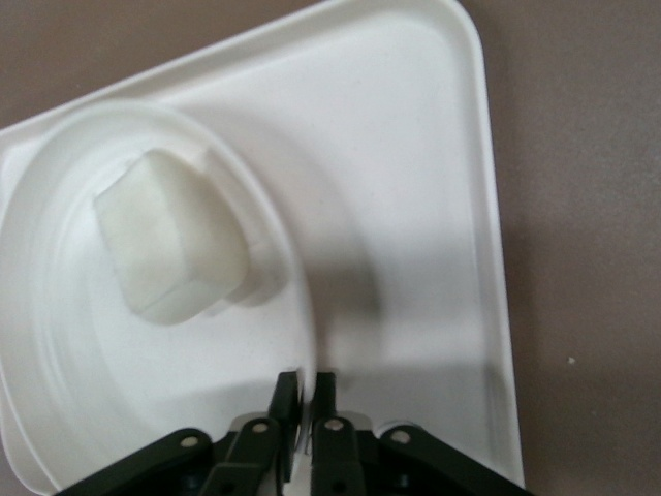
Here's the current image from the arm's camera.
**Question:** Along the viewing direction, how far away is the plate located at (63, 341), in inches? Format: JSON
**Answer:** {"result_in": 8.9}

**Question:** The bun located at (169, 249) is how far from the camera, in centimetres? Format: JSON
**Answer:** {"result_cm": 15.1}

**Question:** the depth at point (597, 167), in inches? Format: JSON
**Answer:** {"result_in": 4.9}

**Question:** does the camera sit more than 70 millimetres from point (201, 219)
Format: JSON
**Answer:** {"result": true}

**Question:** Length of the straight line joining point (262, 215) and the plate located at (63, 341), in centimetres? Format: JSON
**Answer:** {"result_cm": 15.2}

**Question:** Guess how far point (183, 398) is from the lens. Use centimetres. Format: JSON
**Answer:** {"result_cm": 19.9}

